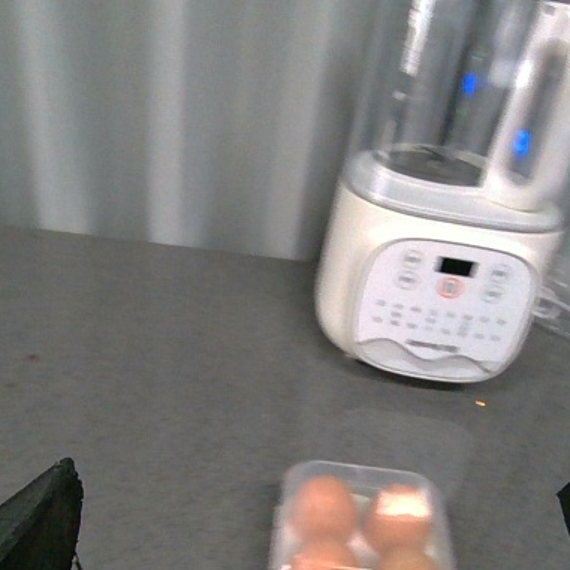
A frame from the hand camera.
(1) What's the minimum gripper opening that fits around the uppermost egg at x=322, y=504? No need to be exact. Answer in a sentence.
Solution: It measures about 0.04 meters.
